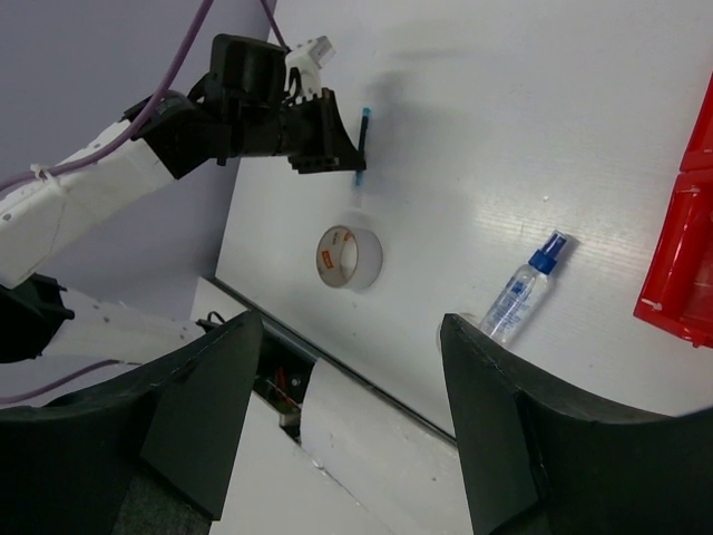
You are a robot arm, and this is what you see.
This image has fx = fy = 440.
Along the gripper's pointing direction, how far is the fingertip plane from the blue cap @ (543, 261)?
(A) 19.1 cm (B) 119.3 cm (C) 35.2 cm (D) 64.8 cm
A
For alignment with the red tray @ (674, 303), what lateral step should the arm take?
(A) 24.2 cm to the right (B) 24.2 cm to the left
A
How much farther forward along the tool axis is the blue-capped bottle than the fingertips?
(A) 26.4 cm (B) 18.5 cm
B
The blue cap @ (543, 261) on the left side of the tool?
(A) No (B) Yes
A
Give the horizontal offset in the image from the fingertips to the blue-capped bottle.
(A) 16.4 cm to the right (B) 16.4 cm to the left
A
